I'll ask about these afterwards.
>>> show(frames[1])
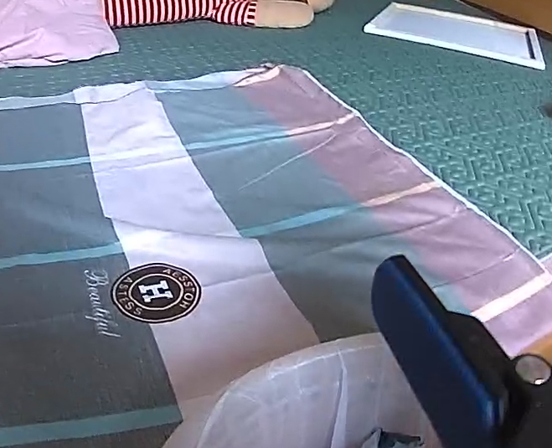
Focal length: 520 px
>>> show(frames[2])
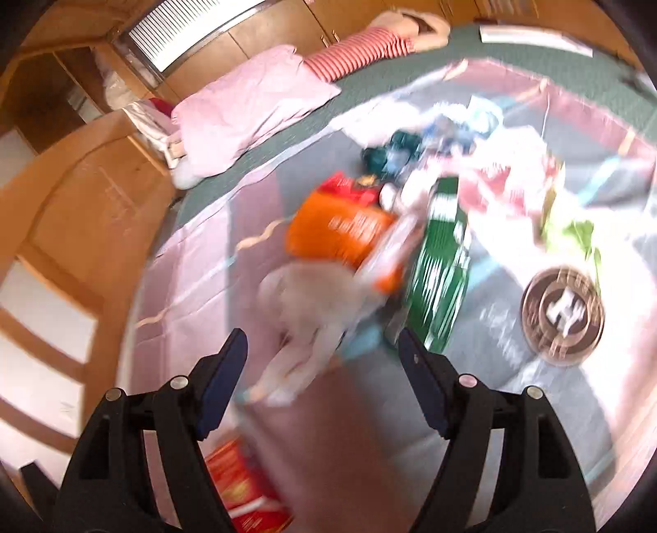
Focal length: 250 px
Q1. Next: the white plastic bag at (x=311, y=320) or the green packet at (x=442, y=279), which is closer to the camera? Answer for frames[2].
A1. The green packet

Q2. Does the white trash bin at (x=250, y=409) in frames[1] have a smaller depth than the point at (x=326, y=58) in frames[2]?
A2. Yep

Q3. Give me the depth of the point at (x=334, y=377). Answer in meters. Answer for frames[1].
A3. 0.338 meters

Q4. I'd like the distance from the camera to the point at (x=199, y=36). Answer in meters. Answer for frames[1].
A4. 1.145 meters

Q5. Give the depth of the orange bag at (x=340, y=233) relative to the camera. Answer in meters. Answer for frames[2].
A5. 0.213 meters

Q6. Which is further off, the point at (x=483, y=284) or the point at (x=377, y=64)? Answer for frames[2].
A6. The point at (x=377, y=64)

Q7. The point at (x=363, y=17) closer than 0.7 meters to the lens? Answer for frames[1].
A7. Nope

